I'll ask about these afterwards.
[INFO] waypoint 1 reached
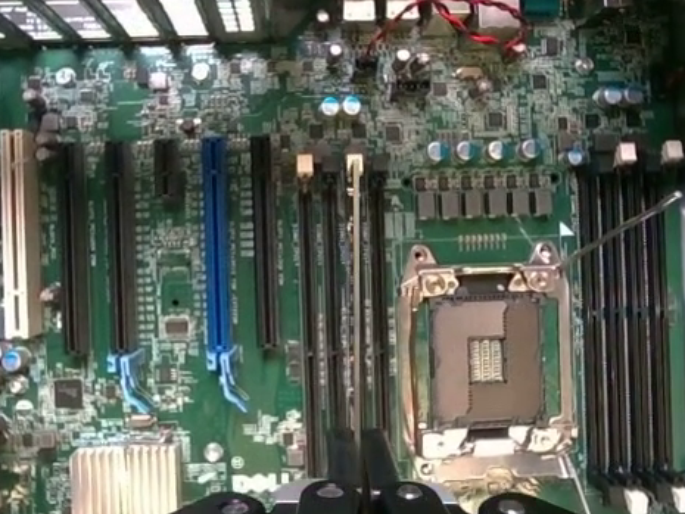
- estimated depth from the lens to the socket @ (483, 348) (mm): 261
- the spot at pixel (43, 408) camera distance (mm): 246
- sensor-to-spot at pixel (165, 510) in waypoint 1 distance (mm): 247
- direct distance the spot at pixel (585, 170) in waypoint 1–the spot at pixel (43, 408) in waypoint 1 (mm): 259
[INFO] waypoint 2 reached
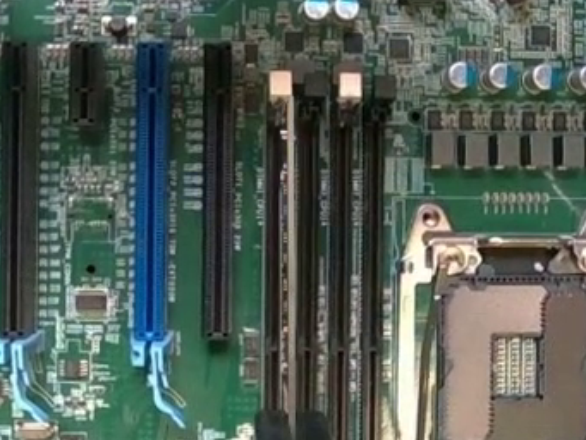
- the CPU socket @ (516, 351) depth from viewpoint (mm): 225
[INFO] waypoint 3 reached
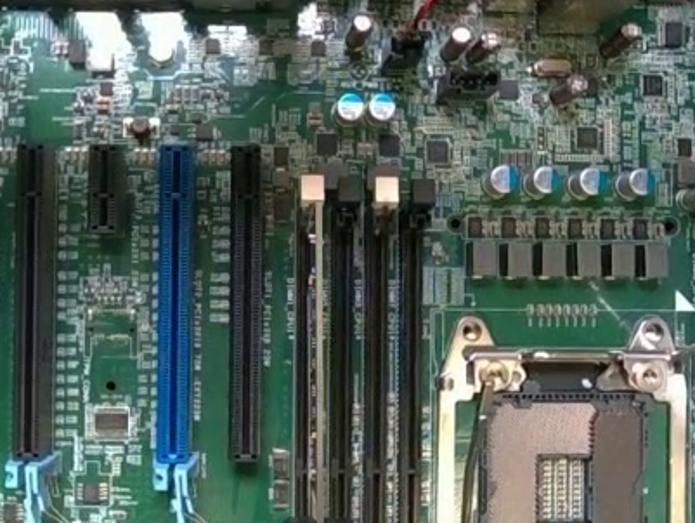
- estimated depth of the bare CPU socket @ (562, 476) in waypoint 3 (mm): 211
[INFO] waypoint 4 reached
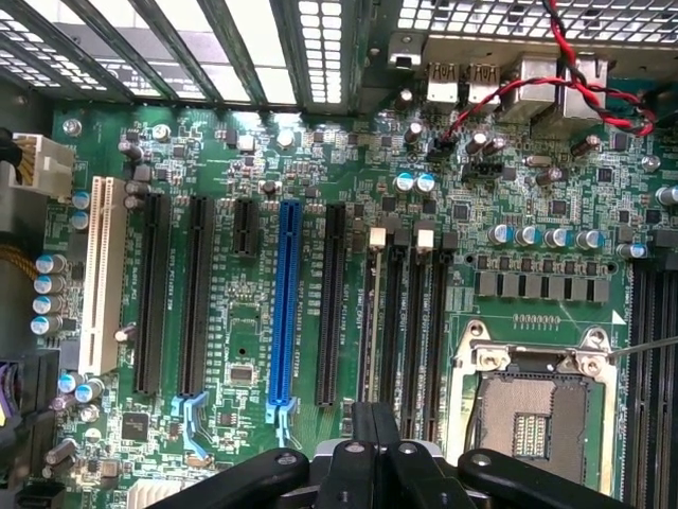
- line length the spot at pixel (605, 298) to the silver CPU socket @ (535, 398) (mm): 55
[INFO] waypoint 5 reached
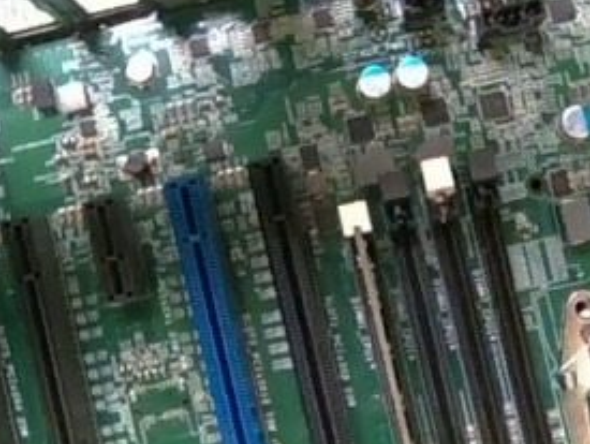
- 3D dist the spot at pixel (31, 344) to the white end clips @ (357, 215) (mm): 85
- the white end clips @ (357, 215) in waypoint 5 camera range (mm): 188
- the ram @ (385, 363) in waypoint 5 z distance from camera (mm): 204
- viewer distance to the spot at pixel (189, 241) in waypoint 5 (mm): 202
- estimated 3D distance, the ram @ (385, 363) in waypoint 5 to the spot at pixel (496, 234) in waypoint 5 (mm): 41
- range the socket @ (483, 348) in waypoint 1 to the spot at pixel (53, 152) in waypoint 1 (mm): 204
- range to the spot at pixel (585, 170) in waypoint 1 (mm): 259
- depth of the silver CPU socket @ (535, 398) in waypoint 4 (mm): 190
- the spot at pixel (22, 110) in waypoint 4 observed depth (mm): 184
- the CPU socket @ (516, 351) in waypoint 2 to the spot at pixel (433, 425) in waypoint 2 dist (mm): 35
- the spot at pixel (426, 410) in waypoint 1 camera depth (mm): 259
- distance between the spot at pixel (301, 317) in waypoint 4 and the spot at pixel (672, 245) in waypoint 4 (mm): 171
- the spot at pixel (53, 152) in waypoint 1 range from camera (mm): 236
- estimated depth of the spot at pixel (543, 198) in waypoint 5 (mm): 204
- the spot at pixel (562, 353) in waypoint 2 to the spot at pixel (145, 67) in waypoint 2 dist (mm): 160
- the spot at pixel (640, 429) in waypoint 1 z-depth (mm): 265
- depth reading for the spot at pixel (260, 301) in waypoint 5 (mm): 211
